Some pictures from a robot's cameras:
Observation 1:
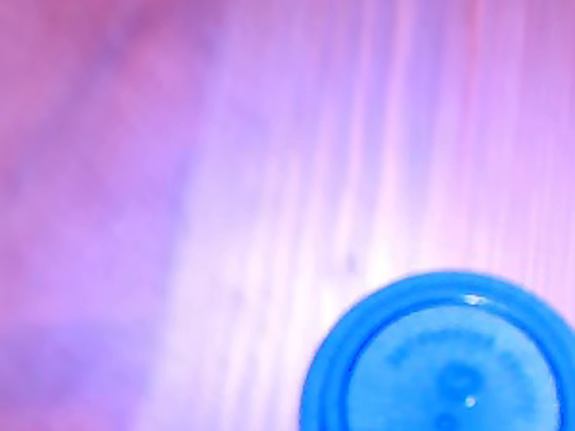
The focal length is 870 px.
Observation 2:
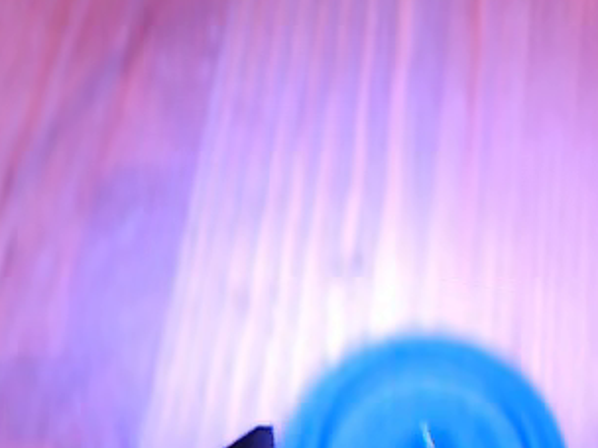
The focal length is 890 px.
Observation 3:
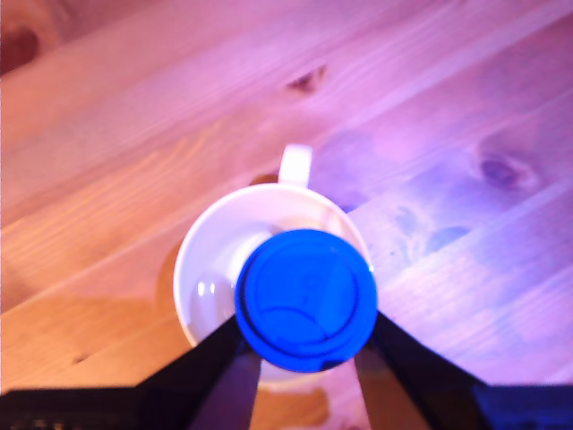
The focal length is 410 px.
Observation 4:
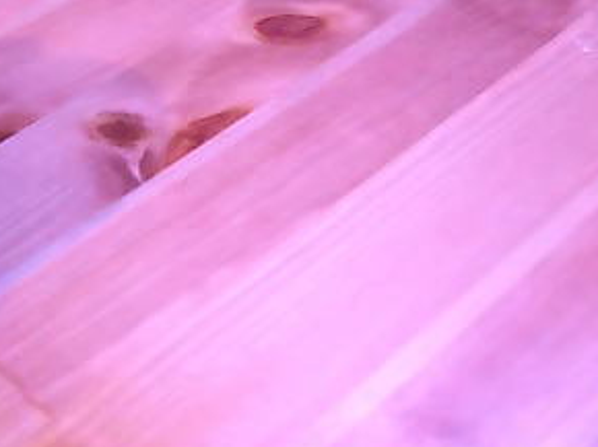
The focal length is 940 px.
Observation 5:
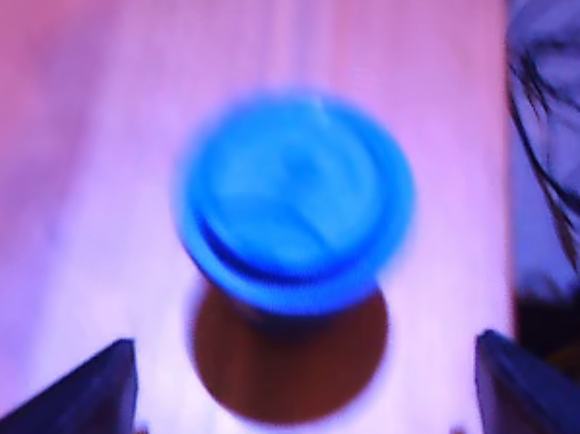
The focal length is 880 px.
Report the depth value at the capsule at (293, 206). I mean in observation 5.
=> 0.127 m.
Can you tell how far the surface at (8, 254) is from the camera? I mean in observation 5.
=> 0.167 m.
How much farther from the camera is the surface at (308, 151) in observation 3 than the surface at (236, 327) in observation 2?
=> 0.041 m.
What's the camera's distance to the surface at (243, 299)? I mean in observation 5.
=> 0.125 m.
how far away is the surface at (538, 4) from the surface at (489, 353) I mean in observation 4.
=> 0.140 m.
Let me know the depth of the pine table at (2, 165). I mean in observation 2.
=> 0.168 m.
